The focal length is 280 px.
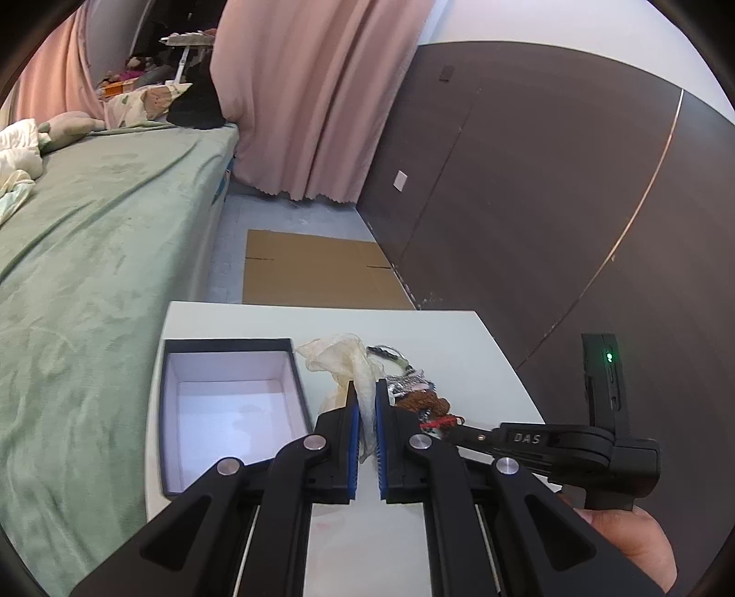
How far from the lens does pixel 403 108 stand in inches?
48.99

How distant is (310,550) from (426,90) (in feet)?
5.30

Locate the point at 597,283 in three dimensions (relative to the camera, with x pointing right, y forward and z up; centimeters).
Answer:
(55.1, 50.7, 7.3)

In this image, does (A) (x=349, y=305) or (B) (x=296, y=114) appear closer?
(A) (x=349, y=305)

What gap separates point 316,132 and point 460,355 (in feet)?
4.64

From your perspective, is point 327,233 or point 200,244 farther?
point 327,233

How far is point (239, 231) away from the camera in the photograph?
121.2 cm

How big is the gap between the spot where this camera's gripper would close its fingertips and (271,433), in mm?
132

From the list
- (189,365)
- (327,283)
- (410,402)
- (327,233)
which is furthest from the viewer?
(327,233)

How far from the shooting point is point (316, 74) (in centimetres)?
103.4

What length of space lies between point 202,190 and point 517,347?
92.7 cm

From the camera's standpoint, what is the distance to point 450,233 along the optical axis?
3.275 feet

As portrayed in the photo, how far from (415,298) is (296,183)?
0.94 metres

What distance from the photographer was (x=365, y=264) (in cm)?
132.3

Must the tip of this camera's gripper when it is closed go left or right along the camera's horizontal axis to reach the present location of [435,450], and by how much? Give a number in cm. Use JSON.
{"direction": "right", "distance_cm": 2.0}

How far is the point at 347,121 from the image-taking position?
4.186 feet

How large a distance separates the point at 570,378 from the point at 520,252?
15.09 inches

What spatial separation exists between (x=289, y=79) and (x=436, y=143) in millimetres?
818

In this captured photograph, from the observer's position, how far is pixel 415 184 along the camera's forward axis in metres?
1.19

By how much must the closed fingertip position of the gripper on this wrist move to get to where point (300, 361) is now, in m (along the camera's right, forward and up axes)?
(-0.068, 0.150, -0.014)

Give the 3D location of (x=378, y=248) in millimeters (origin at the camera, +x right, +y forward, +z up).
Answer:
(60, 1480, 348)

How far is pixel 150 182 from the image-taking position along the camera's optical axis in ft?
1.49

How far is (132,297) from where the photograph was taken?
251mm

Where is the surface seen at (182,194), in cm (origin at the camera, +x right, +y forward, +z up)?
(-38.7, 45.8, 24.9)

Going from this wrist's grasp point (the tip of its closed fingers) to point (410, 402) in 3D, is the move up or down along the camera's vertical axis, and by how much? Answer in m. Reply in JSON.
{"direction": "down", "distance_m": 0.048}

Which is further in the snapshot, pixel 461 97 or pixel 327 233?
pixel 327 233

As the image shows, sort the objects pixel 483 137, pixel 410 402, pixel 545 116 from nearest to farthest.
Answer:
pixel 410 402, pixel 545 116, pixel 483 137
